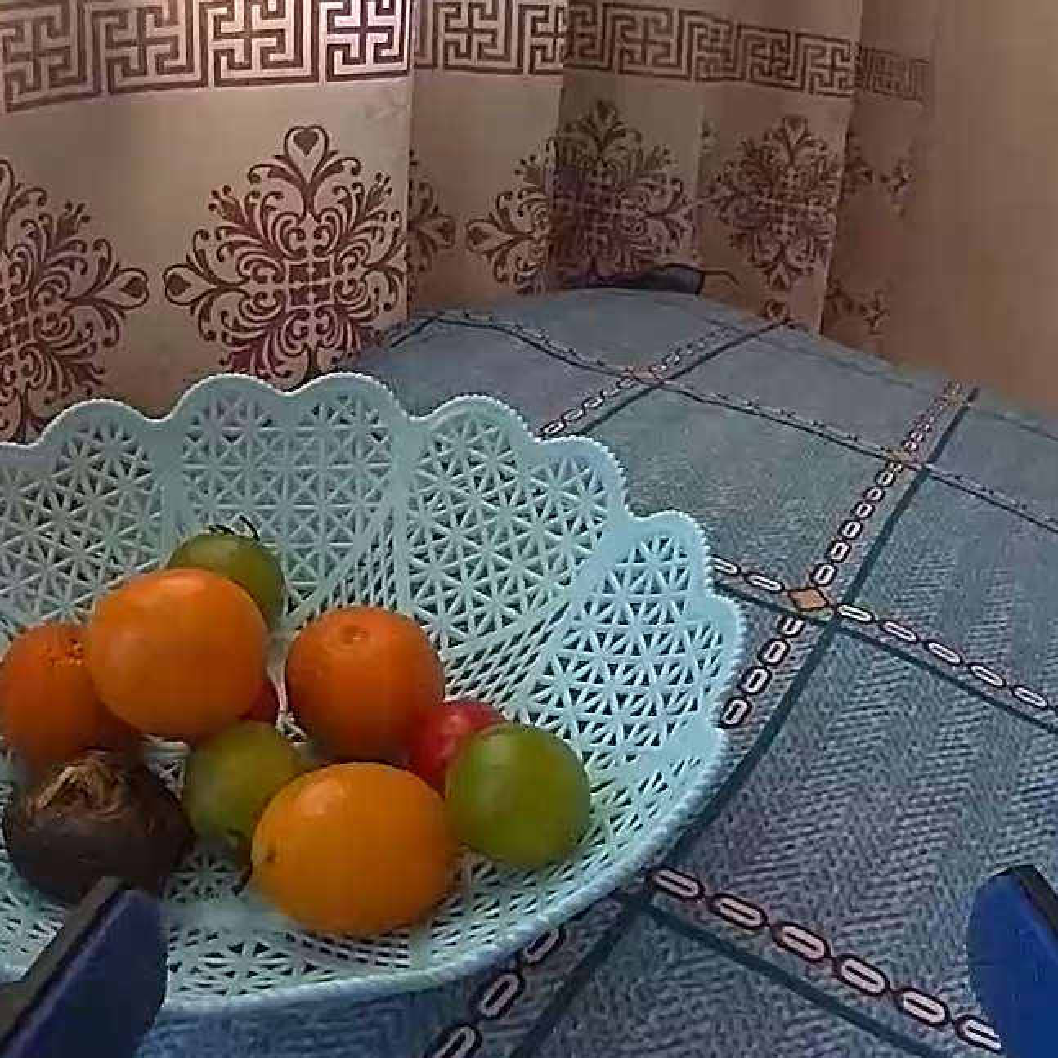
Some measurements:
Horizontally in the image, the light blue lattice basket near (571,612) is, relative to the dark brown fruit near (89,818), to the right.
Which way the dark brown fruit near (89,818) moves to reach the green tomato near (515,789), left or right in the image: right.
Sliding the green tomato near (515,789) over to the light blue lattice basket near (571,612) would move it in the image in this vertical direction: up.
